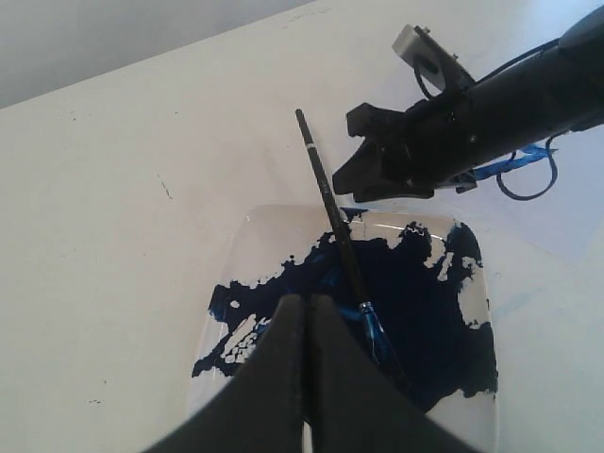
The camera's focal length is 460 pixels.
- proximity winner the spot at (34, 327) vs the spot at (455, 381): spot at (455, 381)
- Euclidean distance the spot at (411, 146) to the spot at (468, 198) (cm): 15
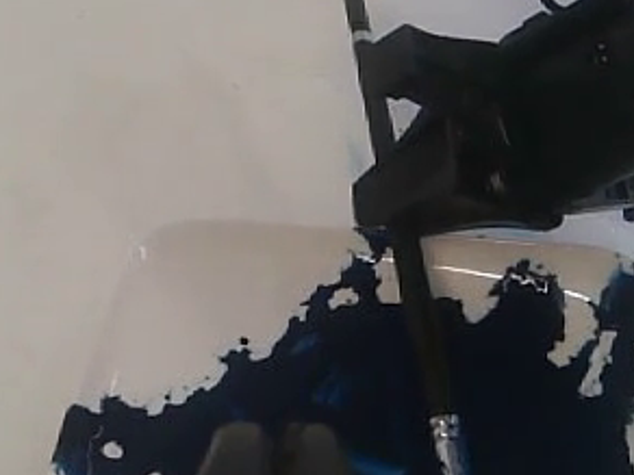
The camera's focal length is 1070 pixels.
- proximity winner the spot at (530, 415) vs the spot at (246, 27): spot at (530, 415)
- Euclidean distance the spot at (305, 408) to the spot at (498, 174) (cm): 13
